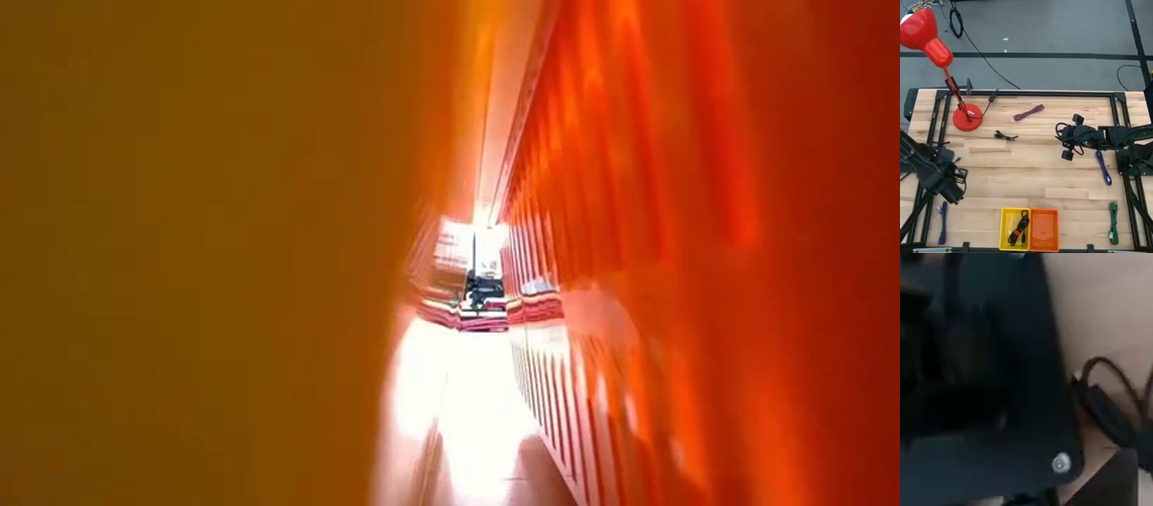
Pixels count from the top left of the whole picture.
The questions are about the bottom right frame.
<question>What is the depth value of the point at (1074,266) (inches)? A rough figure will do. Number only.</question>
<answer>10</answer>
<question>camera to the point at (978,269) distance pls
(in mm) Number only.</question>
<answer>246</answer>
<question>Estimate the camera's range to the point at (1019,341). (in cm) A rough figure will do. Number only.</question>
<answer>24</answer>
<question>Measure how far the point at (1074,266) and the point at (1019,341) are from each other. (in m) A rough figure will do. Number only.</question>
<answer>0.05</answer>
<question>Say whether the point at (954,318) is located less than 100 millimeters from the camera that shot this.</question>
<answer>No</answer>
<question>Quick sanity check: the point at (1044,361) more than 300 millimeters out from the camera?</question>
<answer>No</answer>
